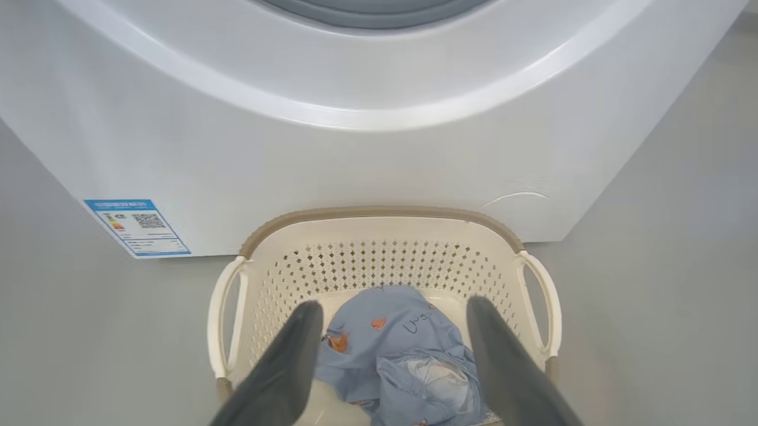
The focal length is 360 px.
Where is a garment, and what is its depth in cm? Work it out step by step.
Position in the image: (394, 358)
Endpoints: (364, 409), (453, 324)
Span in the image = √((453 − 364)² + (409 − 324)²) = 123 px
Real span ≈ 13.2 cm
Depth = focal length × real span / span in the image = 360 × 13.2 / 123 = 38.6 cm
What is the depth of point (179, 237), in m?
0.397
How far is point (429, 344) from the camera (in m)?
0.384
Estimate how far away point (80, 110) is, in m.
0.260
